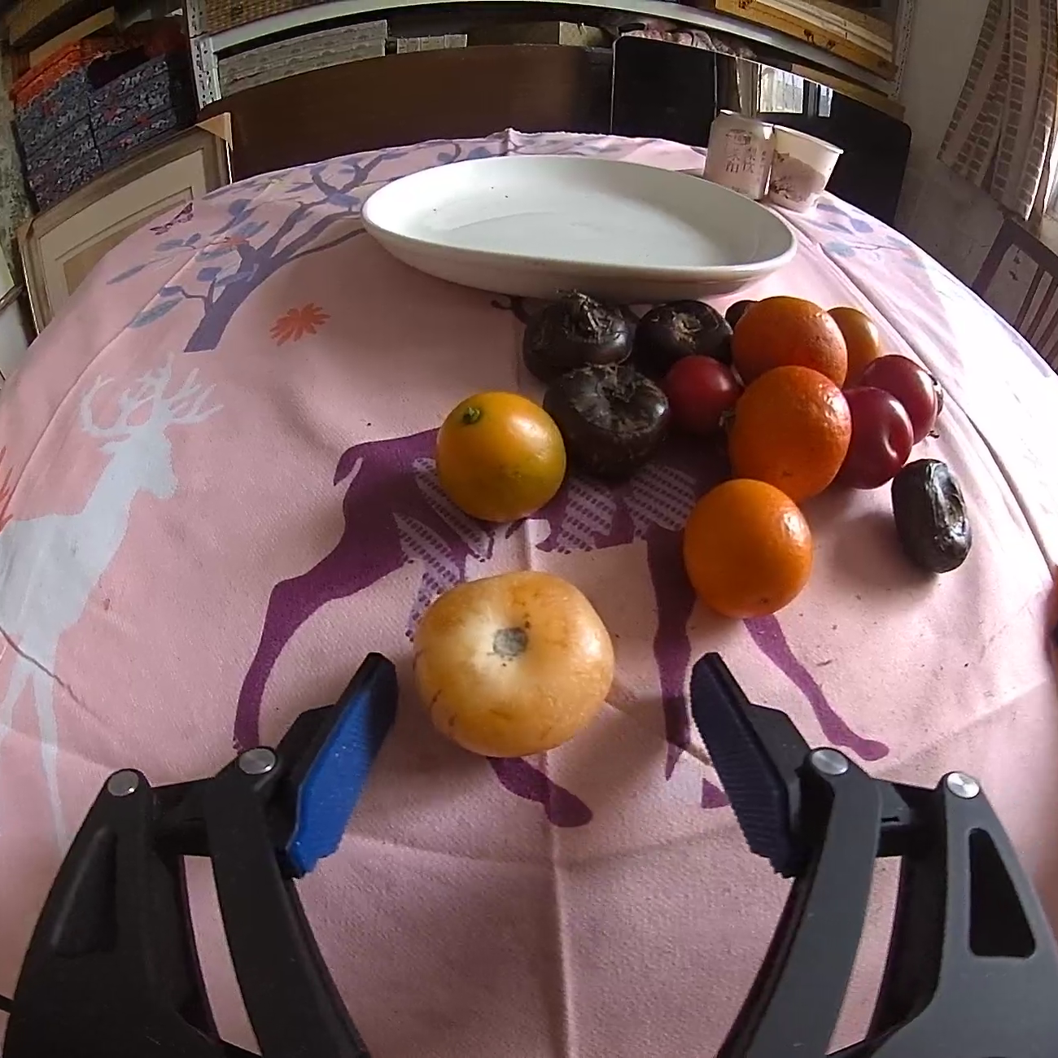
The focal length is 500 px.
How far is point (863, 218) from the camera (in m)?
0.385
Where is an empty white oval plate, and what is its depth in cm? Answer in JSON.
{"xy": [580, 224], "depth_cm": 28.3}
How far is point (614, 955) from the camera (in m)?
0.083
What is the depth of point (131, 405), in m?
0.179
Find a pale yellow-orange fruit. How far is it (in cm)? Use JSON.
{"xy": [513, 660], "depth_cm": 9.6}
